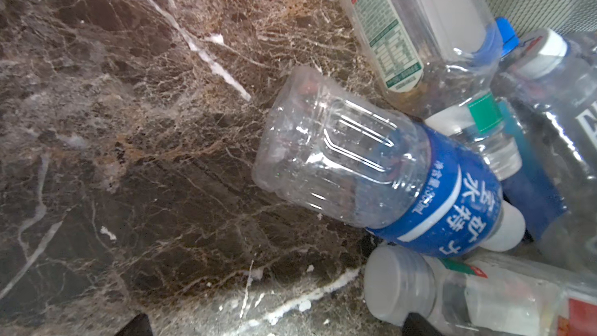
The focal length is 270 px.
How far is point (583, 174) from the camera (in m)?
0.166
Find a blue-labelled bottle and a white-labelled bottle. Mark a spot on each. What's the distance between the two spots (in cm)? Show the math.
Blue-labelled bottle: at (346, 158), depth ≈ 12.3 cm
White-labelled bottle: at (563, 330), depth ≈ 13.9 cm
Offset across the image ≈ 14.1 cm
Depth offset = 13.9 - 12.3 = 1.6 cm
Total distance = √(offset across the image² + depth offset²) = √(14.1² + 1.6²) = 14.2 cm
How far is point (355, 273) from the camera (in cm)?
18.0
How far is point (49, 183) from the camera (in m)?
0.143
